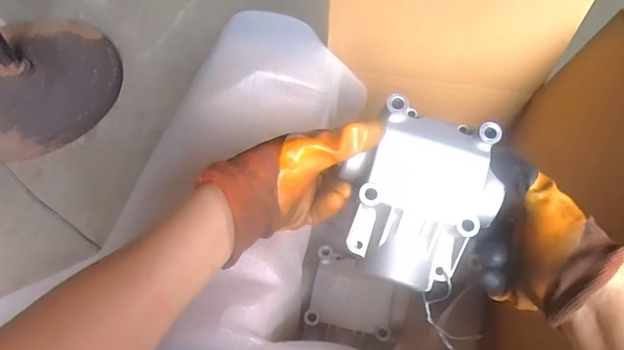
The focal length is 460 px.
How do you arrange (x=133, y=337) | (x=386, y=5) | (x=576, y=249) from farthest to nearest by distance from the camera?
(x=386, y=5)
(x=576, y=249)
(x=133, y=337)

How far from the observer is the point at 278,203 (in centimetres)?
34.0

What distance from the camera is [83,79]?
3.721ft

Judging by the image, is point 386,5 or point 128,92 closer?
point 386,5

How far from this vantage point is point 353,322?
51.5cm

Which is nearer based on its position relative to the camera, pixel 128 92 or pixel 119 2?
pixel 128 92

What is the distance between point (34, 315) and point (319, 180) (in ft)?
0.79

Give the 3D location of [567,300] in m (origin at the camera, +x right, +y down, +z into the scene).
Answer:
(0.175, 0.087, 0.314)

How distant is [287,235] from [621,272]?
10.84 inches

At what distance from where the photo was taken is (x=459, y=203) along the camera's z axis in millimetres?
365

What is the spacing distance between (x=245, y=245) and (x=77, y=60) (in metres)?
1.06

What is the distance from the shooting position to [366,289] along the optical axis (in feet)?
1.75

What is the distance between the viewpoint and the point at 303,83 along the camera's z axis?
53.1 centimetres

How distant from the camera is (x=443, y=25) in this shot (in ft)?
1.68

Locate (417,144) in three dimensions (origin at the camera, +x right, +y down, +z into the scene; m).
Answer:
(0.087, -0.026, 0.377)

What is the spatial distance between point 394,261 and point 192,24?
1.16m

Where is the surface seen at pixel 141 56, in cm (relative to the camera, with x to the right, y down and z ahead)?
(-46.7, -32.6, 124.8)

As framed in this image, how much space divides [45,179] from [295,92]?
752 mm

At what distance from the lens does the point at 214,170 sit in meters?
0.33

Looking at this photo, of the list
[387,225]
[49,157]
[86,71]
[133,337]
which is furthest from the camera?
[86,71]

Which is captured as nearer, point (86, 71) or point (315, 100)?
point (315, 100)

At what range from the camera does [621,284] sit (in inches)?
11.99

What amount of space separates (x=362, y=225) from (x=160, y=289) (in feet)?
0.56
